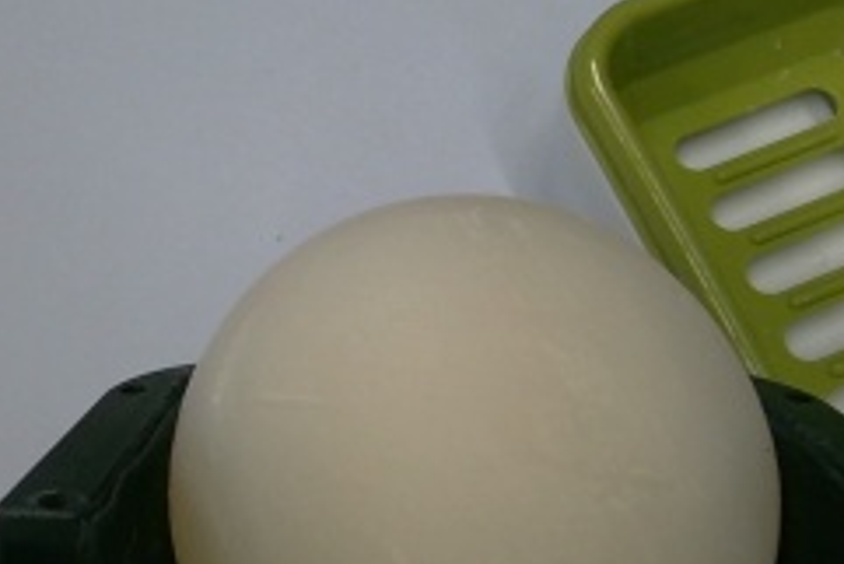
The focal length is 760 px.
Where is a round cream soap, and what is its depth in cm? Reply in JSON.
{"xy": [478, 488], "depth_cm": 7.1}
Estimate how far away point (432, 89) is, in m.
0.21
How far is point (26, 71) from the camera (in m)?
0.22
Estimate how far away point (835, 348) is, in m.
0.17
